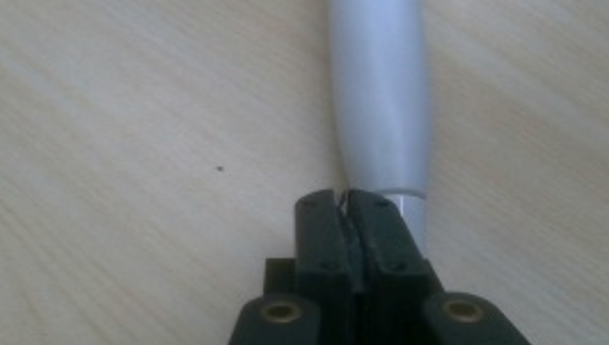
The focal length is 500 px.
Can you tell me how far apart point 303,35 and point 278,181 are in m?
0.048

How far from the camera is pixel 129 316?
0.116 m

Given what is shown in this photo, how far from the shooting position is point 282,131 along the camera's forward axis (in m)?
0.138

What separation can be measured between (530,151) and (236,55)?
0.088 meters

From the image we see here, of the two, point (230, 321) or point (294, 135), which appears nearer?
point (230, 321)

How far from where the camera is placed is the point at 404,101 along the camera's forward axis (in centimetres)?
13.2

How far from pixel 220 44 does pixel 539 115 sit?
3.77 inches

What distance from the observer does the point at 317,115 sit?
0.463 ft

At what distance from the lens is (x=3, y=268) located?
117mm

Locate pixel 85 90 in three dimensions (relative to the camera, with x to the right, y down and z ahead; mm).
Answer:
(-61, -23, 138)

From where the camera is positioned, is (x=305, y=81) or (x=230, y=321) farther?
(x=305, y=81)

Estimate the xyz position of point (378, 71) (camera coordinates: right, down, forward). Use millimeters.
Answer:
(20, -26, 133)

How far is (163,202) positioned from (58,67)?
0.051 metres

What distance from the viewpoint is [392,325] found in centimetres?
7.4

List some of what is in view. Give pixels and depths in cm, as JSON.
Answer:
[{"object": "white tube", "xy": [378, 49], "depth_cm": 13.5}]

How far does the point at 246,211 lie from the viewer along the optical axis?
0.128 m

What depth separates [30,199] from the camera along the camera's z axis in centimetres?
12.4

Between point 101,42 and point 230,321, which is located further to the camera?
point 101,42
